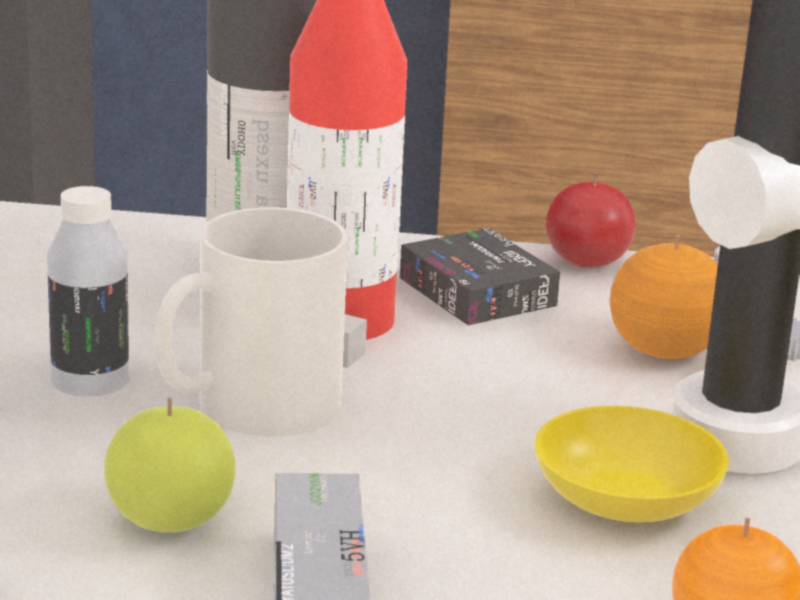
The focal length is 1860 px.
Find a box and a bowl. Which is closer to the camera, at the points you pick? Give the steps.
Box: at (479, 276), depth ≈ 129.2 cm
Bowl: at (630, 462), depth ≈ 110.1 cm
Compare the depths: 110.1 < 129.2
Closer to the camera: bowl
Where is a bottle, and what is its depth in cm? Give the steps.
Location: (88, 297)
Edges: (85, 186), (89, 396)
Apparent size = √((89 − 85)² + (396 − 186)²) = 210 px
True size ≈ 13.1 cm
Depth = focal length × true size ÷ apparent size = 1860 × 13.1 ÷ 210 = 116.0 cm
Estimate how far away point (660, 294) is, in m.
1.21
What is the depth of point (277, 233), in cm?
116.1
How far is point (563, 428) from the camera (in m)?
1.10
